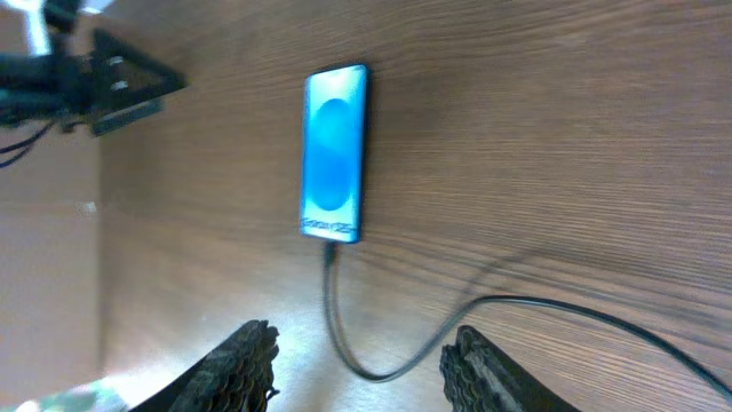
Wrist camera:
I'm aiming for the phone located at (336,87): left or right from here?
left
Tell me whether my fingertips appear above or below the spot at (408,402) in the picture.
above
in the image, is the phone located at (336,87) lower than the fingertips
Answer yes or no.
no
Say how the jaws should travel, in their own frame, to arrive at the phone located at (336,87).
left: 2.6 centimeters, up: 2.8 centimeters and forward: 28.0 centimeters
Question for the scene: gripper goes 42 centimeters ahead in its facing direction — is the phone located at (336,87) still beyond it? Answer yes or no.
no
